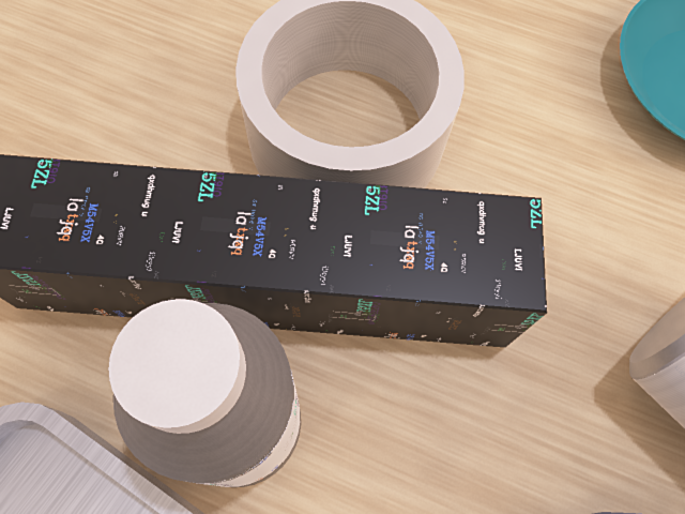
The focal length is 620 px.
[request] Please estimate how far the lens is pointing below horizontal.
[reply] around 68°
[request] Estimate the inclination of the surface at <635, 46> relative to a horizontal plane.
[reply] around 41°
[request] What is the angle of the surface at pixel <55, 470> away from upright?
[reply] around 90°
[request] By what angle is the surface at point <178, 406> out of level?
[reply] around 0°
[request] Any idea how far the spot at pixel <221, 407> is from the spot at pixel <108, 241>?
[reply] around 107 mm
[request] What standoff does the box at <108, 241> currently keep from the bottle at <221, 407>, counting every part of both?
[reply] around 15 mm
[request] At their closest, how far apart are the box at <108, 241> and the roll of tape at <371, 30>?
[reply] around 9 mm
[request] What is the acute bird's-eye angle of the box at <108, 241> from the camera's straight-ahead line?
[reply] around 90°
